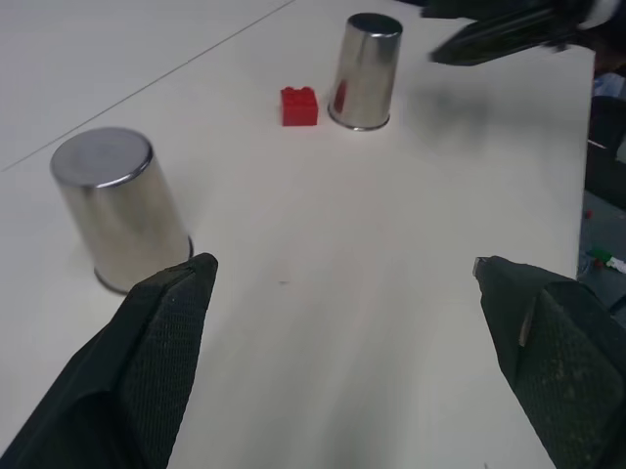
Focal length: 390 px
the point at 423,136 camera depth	13.6 inches
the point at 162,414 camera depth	2.7 inches
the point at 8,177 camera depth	10.6 inches
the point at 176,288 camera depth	3.0 inches
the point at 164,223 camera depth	8.3 inches
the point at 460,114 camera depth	14.7 inches
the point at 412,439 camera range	7.1 inches
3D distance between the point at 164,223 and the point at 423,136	9.4 inches
